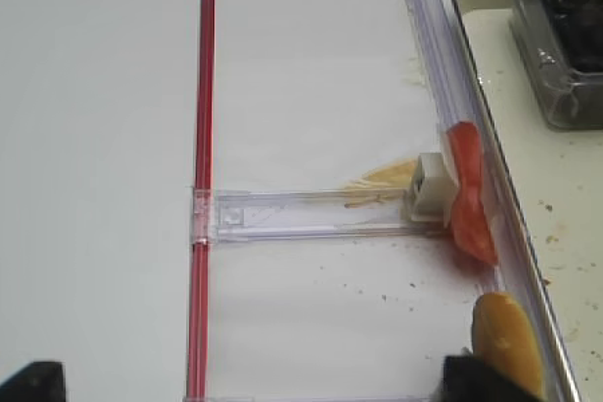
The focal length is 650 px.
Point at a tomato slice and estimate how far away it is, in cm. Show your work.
Position in the image: (469, 227)
Edges: (457, 124), (476, 258)
Size in pixels = sqrt((476 - 457)^2 + (258 - 124)^2) = 135 px
Physical size ≈ 8.0 cm
Distance = focal length * physical size / size in pixels = 650 * 8.0 / 135 = 38.5 cm
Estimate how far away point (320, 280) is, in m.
0.38
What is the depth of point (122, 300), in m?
0.38
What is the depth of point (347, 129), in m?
0.45
